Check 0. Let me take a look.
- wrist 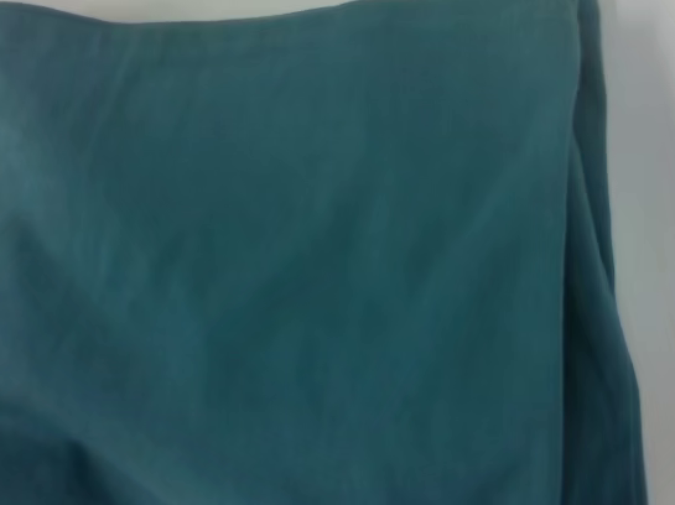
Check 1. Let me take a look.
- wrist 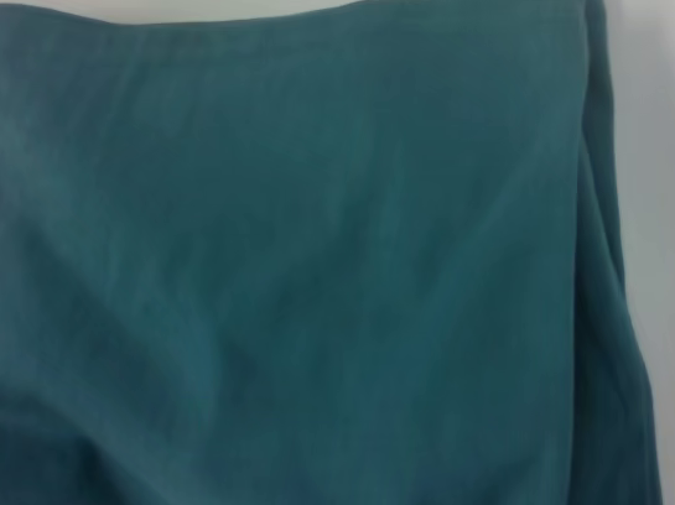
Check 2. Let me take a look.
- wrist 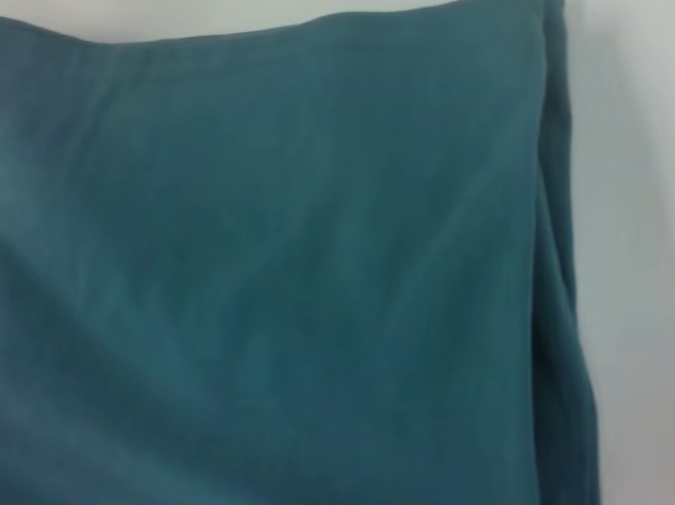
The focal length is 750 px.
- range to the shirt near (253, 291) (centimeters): 27.9
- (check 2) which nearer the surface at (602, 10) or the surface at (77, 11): surface at (602, 10)
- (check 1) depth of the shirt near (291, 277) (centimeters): 27.5
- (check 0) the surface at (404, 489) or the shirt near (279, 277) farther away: shirt near (279, 277)
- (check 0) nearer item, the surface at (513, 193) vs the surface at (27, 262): surface at (513, 193)
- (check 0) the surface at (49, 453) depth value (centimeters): 28.1
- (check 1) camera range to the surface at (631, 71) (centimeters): 27.2
